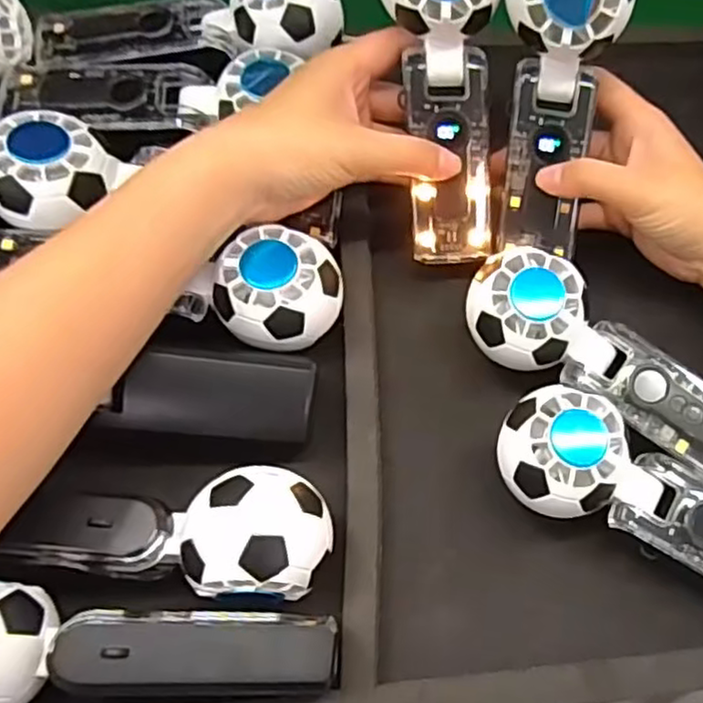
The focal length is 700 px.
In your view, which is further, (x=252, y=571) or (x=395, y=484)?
(x=395, y=484)

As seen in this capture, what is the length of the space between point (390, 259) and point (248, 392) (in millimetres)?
125

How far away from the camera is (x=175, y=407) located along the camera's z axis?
0.360m

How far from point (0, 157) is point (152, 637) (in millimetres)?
250

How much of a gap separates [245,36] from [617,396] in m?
0.310

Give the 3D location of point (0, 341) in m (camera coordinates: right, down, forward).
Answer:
(-0.120, -0.001, 0.286)

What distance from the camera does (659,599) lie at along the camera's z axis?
0.320m

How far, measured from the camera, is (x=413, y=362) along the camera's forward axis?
0.404 m

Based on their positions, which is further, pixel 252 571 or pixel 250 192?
pixel 250 192

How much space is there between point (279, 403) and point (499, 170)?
17.6cm

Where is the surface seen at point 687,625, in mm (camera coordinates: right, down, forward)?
(164, 136, 309)

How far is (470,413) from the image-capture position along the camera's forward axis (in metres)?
0.382

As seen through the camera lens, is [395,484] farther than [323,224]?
No

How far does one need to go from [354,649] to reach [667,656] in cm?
14.8

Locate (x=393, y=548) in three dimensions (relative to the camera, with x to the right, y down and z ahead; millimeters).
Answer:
(23, 102, 357)

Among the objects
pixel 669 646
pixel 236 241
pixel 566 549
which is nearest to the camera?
pixel 669 646

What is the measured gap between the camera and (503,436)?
330 millimetres

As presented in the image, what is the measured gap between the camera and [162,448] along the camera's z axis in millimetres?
363

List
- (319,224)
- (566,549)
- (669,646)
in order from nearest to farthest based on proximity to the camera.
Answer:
(669,646), (566,549), (319,224)

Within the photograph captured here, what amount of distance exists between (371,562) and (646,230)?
0.222 meters

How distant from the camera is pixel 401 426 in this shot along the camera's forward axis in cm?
38.5

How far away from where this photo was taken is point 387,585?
349 millimetres

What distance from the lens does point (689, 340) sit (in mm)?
381
